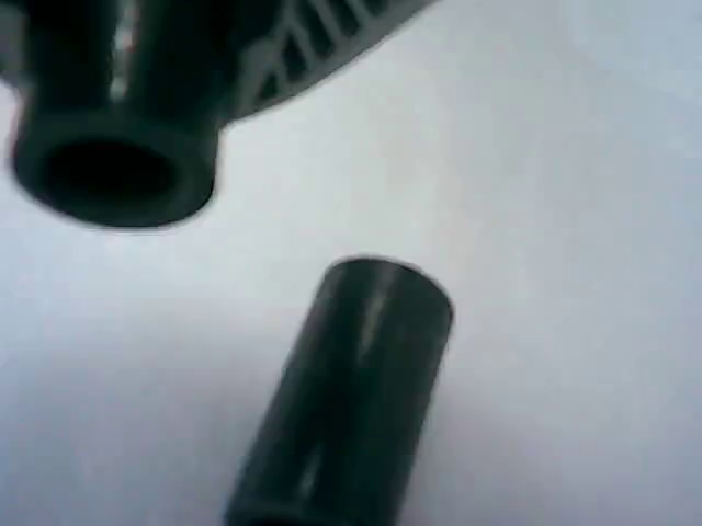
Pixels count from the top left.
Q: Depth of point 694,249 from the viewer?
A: Approximately 6.6 in.
